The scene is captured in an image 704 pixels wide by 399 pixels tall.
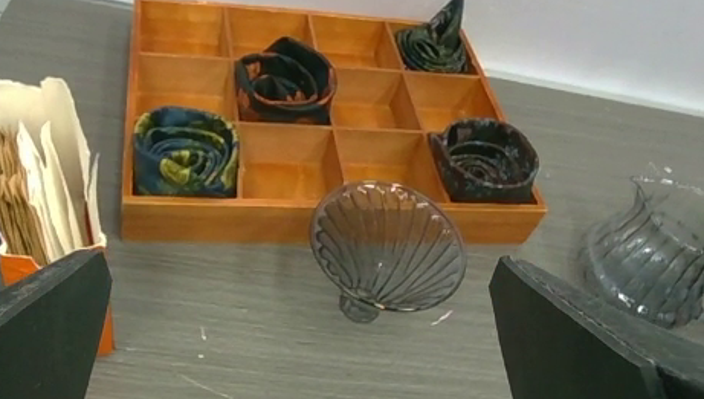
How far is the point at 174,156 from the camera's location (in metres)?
0.51

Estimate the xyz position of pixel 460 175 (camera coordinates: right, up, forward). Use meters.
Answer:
(0.085, 0.020, 0.531)

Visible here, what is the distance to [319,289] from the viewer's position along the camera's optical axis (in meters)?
0.51

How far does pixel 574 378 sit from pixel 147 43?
60.6 cm

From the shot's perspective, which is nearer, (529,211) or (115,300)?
(115,300)

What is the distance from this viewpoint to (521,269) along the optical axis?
134 mm

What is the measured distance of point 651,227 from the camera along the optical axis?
55.6 cm

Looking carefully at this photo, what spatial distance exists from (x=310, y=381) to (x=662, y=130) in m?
0.53

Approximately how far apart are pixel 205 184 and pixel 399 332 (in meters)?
0.18

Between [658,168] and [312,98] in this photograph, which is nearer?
[312,98]

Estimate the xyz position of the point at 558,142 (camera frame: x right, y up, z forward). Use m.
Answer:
(0.216, 0.060, 0.711)

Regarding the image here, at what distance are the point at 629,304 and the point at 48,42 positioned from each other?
1.905 feet

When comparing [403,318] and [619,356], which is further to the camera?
[403,318]

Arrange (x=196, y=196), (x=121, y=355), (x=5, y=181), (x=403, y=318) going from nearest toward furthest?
(x=5, y=181)
(x=121, y=355)
(x=196, y=196)
(x=403, y=318)

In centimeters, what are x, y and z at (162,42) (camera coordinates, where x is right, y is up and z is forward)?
(-19.0, 15.7, 64.5)

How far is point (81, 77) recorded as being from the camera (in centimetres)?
59.9

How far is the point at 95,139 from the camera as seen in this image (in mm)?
553

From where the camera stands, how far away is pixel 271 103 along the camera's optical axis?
0.54 meters

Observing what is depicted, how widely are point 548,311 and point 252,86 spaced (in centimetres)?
48.0

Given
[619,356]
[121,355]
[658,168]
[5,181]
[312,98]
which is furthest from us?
[658,168]

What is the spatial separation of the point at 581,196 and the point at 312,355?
335 millimetres

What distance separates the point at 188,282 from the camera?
1.601 ft

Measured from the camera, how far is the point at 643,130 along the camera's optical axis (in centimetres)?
76.5
